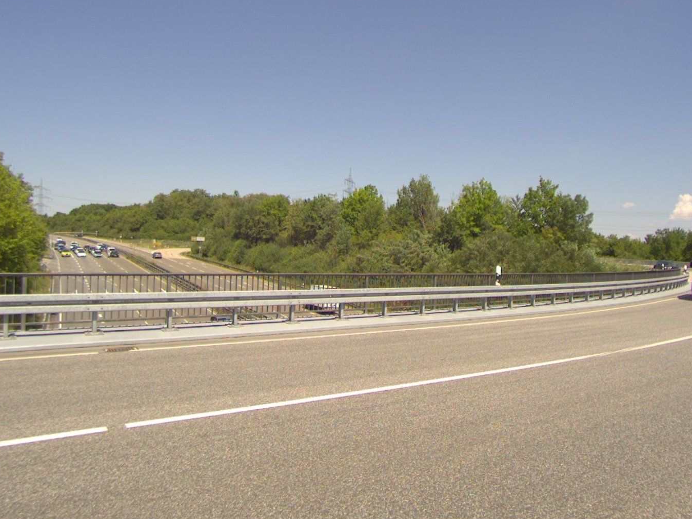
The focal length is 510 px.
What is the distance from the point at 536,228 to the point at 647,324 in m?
50.8

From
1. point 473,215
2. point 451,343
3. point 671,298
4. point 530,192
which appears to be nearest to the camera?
point 451,343

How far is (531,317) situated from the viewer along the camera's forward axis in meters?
13.2

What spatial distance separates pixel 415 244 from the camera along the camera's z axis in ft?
220

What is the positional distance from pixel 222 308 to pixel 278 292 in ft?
3.99

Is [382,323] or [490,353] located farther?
[382,323]

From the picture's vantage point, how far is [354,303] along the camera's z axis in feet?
41.1

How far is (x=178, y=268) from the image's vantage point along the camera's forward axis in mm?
9919

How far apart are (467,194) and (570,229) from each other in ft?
58.4

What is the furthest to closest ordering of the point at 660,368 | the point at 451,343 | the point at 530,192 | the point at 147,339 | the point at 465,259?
1. the point at 530,192
2. the point at 465,259
3. the point at 451,343
4. the point at 147,339
5. the point at 660,368

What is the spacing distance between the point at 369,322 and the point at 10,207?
28778mm

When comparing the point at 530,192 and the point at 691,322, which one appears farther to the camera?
the point at 530,192

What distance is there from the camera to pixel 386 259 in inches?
2782

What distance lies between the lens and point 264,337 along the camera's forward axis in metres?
8.92

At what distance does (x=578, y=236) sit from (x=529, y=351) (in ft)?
170

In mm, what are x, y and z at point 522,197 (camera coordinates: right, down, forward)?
(22121, -7469, 64917)

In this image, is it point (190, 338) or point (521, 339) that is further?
point (521, 339)

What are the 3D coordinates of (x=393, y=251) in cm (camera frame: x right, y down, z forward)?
(676, -118, 7381)

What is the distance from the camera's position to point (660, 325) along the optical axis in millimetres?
12060

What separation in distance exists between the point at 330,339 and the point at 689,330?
8.03 m

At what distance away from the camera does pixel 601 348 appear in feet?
28.8

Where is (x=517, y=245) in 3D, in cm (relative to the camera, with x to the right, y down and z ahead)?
(1834, -141, 5546)

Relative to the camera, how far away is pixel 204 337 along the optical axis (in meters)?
8.65
